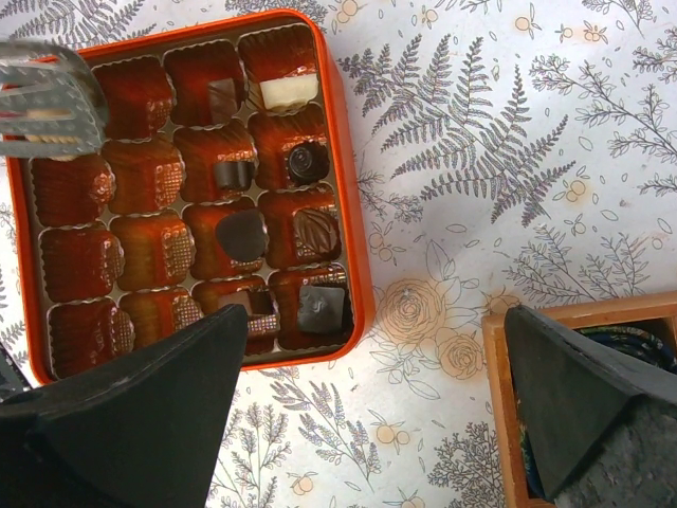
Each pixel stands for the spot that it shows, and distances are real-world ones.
As the crow flies, the point at (146, 30) to the point at (459, 92) is 21.5cm.
Relative to the camera, the point at (209, 124) sits at a depth of 28.5cm.
Relative to the camera, the point at (146, 30) sits at a depth of 32.1cm.
The point at (148, 88) lies at a distance from the point at (654, 292) of about 32.7cm.
Along the camera's viewing axis, the point at (459, 92) is 27.9cm out.
The camera depth at the point at (449, 124) is 28.0cm.
From the look of it, the point at (654, 292) is 25.4cm from the camera.
The camera depth at the point at (65, 412) is 6.9cm.
